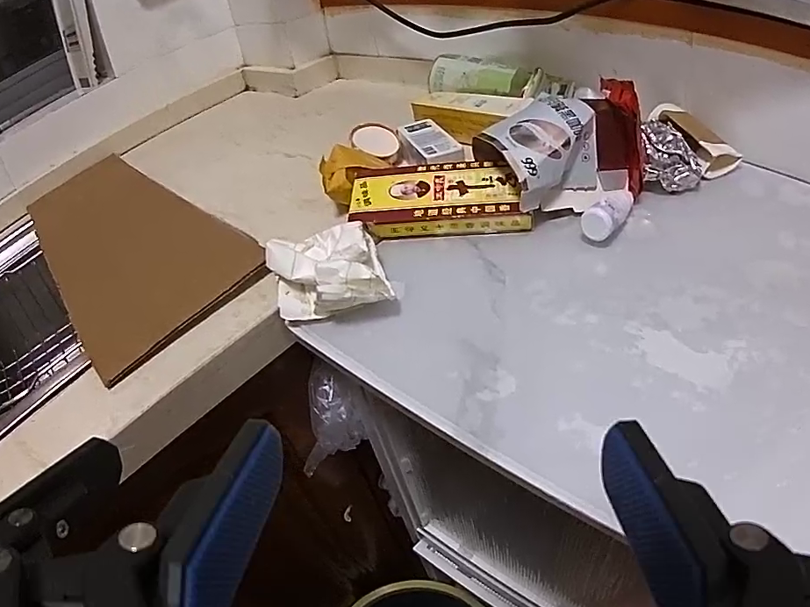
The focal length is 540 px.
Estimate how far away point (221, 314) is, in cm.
37.2
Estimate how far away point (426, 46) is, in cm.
65.2
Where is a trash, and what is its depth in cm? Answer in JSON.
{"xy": [334, 399], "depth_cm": 42.6}
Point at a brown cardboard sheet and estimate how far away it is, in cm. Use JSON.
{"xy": [139, 264], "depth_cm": 43.1}
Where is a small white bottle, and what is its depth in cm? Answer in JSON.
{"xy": [612, 209], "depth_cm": 38.0}
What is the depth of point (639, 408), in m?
0.272
